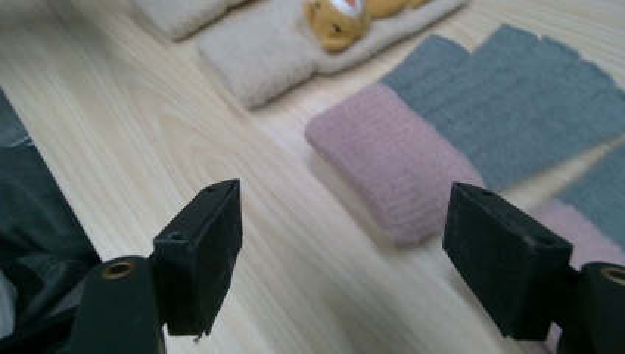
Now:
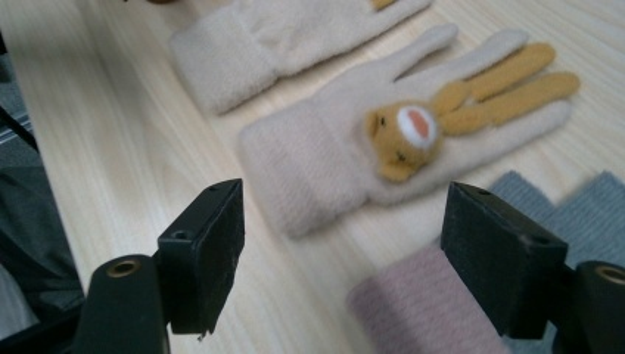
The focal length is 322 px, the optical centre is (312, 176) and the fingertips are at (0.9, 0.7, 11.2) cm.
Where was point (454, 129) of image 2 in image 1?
[379, 9]
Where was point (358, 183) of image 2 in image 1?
[305, 54]
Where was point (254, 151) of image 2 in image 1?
[212, 47]
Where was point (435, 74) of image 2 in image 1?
out of view
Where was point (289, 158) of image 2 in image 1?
[243, 48]
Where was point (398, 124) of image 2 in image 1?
[329, 0]
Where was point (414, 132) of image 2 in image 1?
[343, 2]
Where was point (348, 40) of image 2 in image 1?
out of view
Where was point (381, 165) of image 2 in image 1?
[322, 40]
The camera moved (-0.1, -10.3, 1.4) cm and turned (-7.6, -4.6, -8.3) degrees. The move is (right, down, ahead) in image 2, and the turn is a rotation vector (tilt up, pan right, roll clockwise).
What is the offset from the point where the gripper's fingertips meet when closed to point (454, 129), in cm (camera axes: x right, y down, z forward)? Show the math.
Same point in image 1: (379, 9)
Lens distortion: small
Without the rotation = (379, 9) rotated by (7.6, 4.6, 8.3) degrees = (443, -39)
Shift in y = -39 − 129 = -168 px
Pixels from centre = -39 − 176 = -215 px
Depth = (focal length × move down − pixels from centre × move ahead) ÷ shift = (322 × (-10.3) − (-215) × 1.4) ÷ (-168) = (-3316.6 − (-301)) ÷ (-168) = -3015.6 ÷ (-168) = 17.9 cm
Right of the camera = (x − centre x) × depth ÷ focal length = (454 − 312) × 17.9 ÷ 322 = 7.9 cm
Down from the camera = (y − centre y) × depth ÷ focal length = (129 − 176) × 17.9 ÷ 322 = -2.6 cm
From the fingertips = (right, down, depth) − fingertips = (7.9, -2.6, 17.9) − (0.9, 0.7, 11.2) = (7.0, -3.3, 6.7) cm
Would closing now pinch that exact spot? no
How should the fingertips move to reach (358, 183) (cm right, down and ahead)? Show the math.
Same point in image 1: (305, 54)
Lens distortion: small
Without the rotation = (305, 54) rotated by (7.6, 4.6, 8.3) degrees = (353, 4)
Shift in y = 4 − 183 = -179 px
Pixels from centre = 4 − 176 = -172 px
Depth = (focal length × move down − pixels from centre × move ahead) ÷ shift = (322 × (-10.3) − (-172) × 1.4) ÷ (-179) = (-3316.6 − (-240.8)) ÷ (-179) = -3075.8 ÷ (-179) = 17.2 cm
Right of the camera = (x − centre x) × depth ÷ focal length = (358 − 312) × 17.2 ÷ 322 = 2.5 cm
Down from the camera = (y − centre y) × depth ÷ focal length = (183 − 176) × 17.2 ÷ 322 = 0.4 cm
From the fingertips = (right, down, depth) − fingertips = (2.5, 0.4, 17.2) − (0.9, 0.7, 11.2) = (1.6, -0.3, 6.0) cm
Would closing now pinch that exact spot? no
